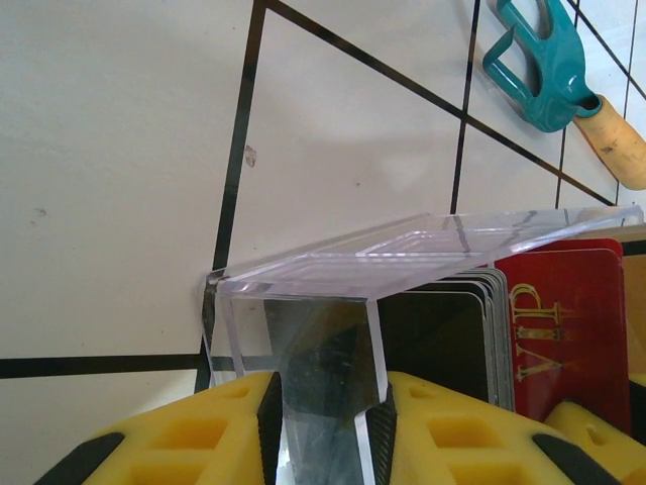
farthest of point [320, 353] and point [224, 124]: point [224, 124]
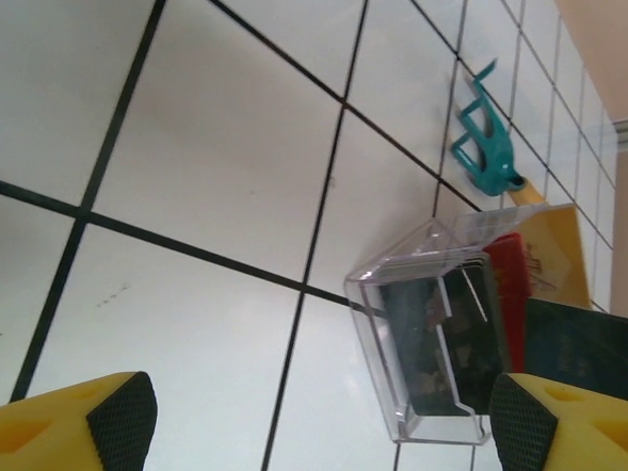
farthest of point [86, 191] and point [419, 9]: point [419, 9]
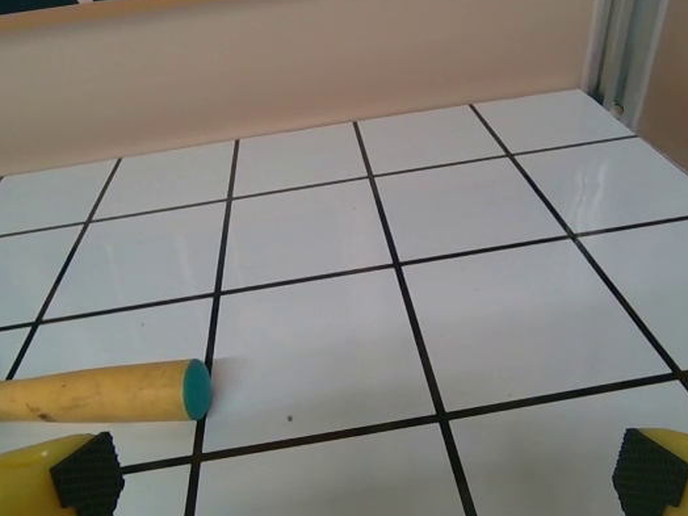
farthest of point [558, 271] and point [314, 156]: point [314, 156]
